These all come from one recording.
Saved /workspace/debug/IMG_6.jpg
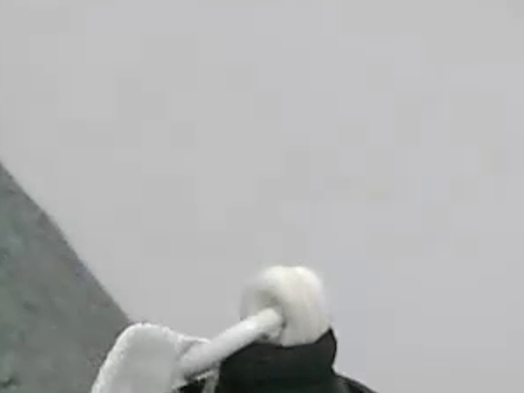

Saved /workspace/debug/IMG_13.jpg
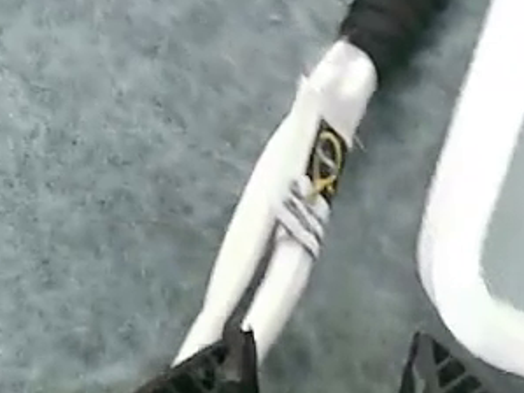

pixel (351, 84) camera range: 0.171 m
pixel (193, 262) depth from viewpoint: 0.184 m
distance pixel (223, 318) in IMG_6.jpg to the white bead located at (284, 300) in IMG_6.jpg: 0.362 m
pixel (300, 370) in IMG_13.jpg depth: 0.182 m
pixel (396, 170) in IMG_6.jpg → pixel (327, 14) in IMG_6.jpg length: 0.088 m
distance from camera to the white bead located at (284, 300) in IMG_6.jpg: 0.122 m
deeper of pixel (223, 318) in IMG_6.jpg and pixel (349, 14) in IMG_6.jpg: pixel (223, 318) in IMG_6.jpg
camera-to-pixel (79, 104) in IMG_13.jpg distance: 0.187 m
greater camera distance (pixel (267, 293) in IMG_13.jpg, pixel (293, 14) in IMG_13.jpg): pixel (293, 14) in IMG_13.jpg
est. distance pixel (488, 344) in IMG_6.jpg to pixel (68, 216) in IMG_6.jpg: 0.279 m
